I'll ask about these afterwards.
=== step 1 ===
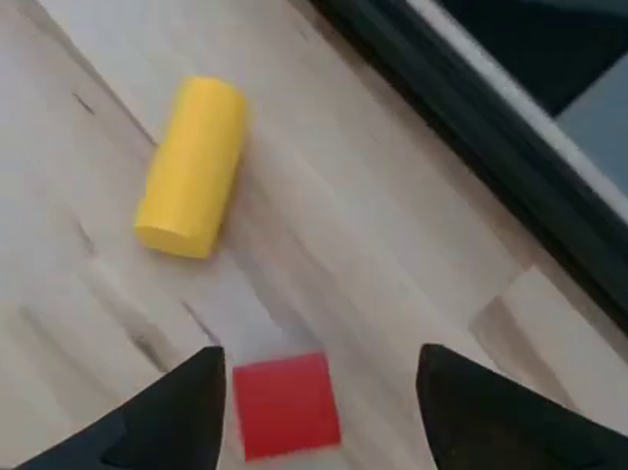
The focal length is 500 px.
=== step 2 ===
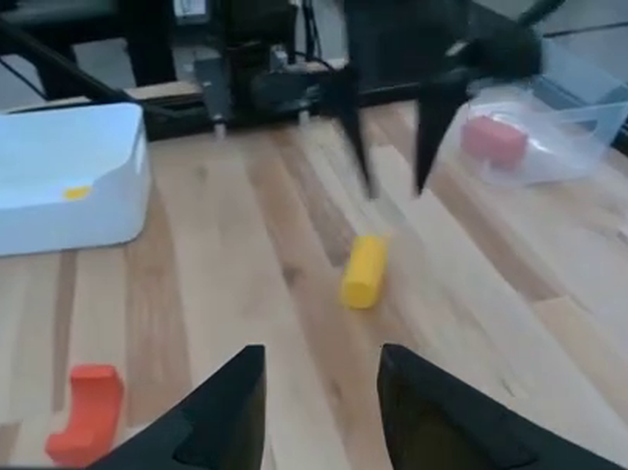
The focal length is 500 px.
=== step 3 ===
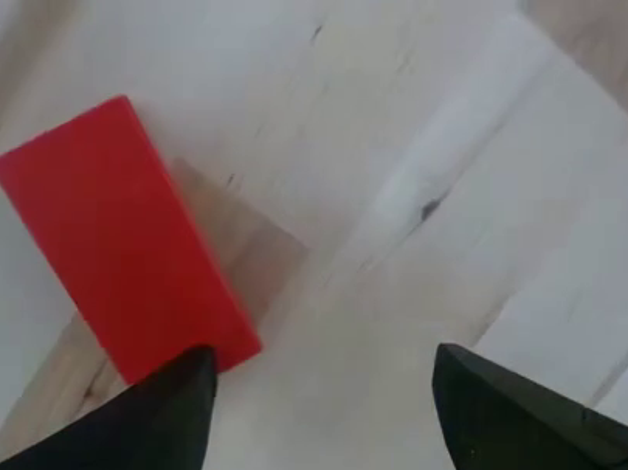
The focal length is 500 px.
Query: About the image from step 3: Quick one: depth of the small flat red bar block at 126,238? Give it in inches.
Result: Approx. 3.6 inches
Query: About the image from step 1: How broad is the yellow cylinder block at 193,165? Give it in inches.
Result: Approx. 1.1 inches
